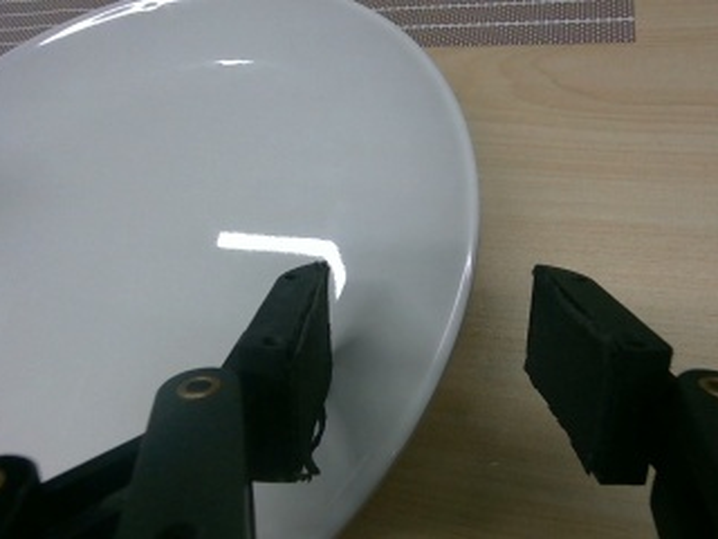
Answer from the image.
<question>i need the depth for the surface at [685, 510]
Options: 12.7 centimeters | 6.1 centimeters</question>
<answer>6.1 centimeters</answer>
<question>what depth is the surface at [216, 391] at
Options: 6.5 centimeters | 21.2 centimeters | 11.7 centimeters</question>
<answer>6.5 centimeters</answer>
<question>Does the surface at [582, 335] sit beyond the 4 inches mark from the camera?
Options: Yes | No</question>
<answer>No</answer>
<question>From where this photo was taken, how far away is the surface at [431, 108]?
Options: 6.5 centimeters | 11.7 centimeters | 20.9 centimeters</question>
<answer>11.7 centimeters</answer>
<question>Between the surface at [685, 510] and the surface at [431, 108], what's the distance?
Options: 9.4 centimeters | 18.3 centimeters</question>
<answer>9.4 centimeters</answer>
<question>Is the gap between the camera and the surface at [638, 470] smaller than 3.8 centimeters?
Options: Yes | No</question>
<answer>No</answer>
